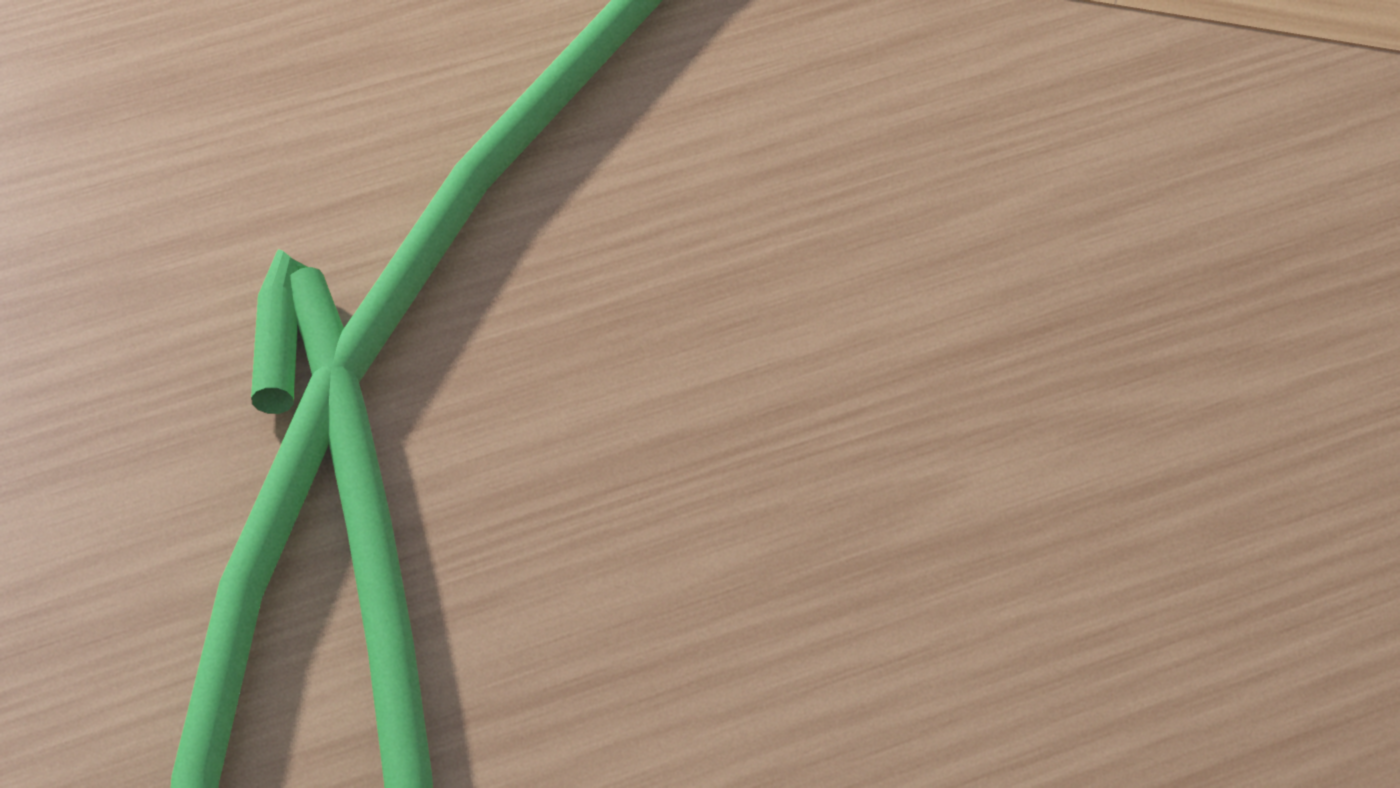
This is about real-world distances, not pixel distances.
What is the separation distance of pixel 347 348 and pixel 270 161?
46 millimetres

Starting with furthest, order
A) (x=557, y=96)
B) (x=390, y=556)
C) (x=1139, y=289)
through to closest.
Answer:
(x=557, y=96) → (x=1139, y=289) → (x=390, y=556)

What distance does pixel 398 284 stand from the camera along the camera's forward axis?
334mm

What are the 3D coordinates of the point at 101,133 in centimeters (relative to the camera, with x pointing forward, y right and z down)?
(36.5, -9.0, -3.9)

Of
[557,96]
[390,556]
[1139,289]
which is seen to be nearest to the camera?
[390,556]

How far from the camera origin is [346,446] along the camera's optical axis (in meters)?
0.32

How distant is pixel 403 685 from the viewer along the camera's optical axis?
0.29 metres

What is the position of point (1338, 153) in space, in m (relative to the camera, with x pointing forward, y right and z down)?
(0.351, 0.093, -0.035)

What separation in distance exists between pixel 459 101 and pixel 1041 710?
0.442 ft

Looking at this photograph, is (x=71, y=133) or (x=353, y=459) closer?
(x=353, y=459)

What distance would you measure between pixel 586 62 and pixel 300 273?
0.06 meters

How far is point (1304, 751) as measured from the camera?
288mm

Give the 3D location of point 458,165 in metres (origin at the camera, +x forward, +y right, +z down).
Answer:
(0.349, -0.035, -0.033)

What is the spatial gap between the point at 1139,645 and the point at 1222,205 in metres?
0.08

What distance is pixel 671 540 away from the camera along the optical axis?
12.27 inches

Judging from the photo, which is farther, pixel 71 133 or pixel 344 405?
pixel 71 133

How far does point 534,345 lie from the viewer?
334 mm

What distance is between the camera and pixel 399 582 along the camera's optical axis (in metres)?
0.30

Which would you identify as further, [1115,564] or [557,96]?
[557,96]

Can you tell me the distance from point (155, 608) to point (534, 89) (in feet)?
0.32

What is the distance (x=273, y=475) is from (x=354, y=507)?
12 millimetres

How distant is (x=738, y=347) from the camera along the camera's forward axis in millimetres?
332

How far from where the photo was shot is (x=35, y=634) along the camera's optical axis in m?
0.31
